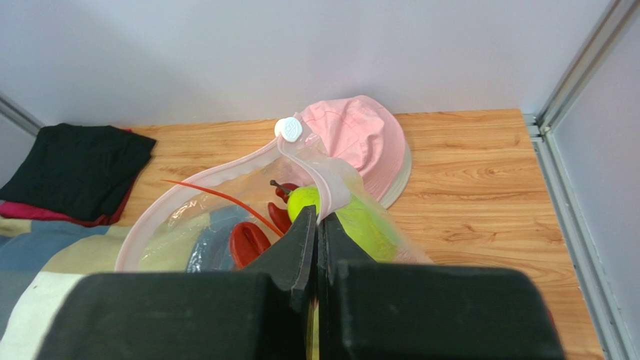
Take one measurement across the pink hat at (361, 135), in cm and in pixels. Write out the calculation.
Physical size ≈ 21.5 cm
Edge pixels: (325, 100), (408, 180)
Size in the image = √((408 − 325)² + (180 − 100)²) = 115 px
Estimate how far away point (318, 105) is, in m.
0.56
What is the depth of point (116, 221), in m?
0.66
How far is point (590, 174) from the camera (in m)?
0.55
